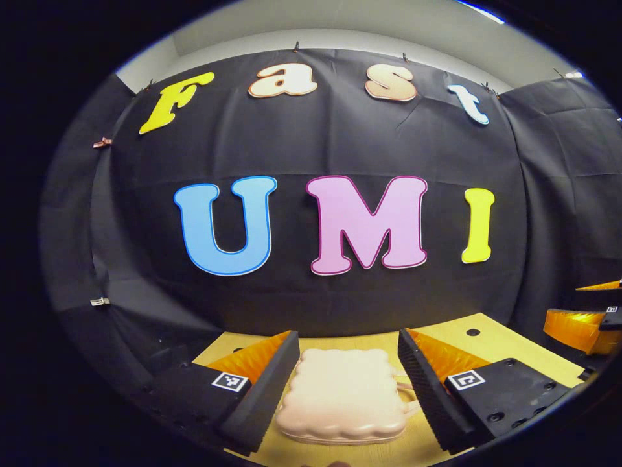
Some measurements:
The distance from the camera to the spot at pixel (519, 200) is 51.5 cm.
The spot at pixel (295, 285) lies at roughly 57.3 cm from the camera.
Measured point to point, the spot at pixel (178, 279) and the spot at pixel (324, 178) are 59.1 cm apart.
